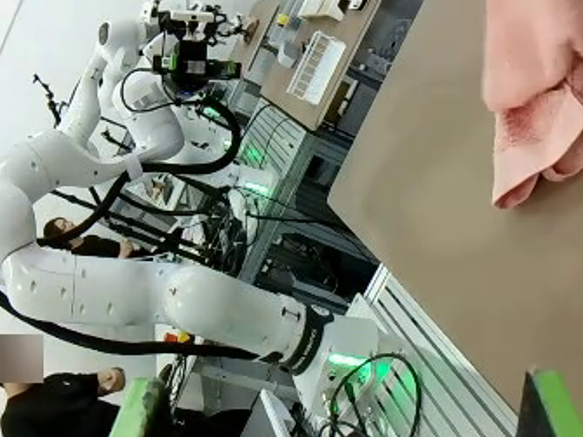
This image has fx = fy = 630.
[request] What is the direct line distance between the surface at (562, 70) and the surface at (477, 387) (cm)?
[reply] approximately 46.5 cm
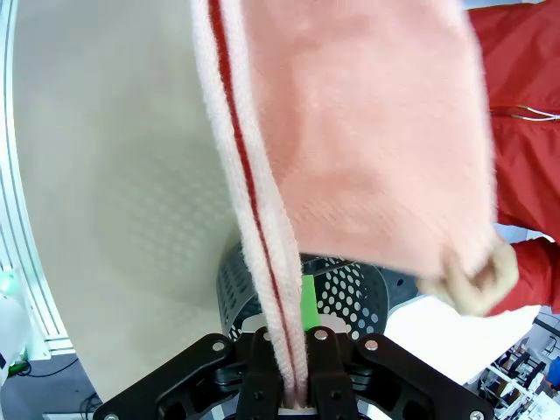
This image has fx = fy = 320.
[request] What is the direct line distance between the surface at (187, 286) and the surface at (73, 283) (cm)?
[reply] approximately 20.3 cm
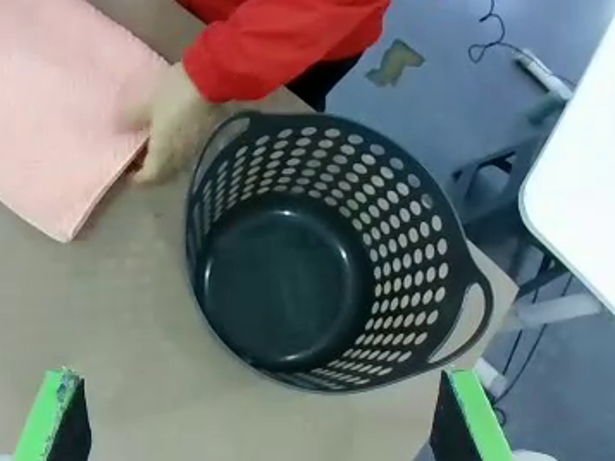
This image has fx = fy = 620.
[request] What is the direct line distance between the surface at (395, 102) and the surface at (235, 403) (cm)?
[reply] approximately 141.5 cm
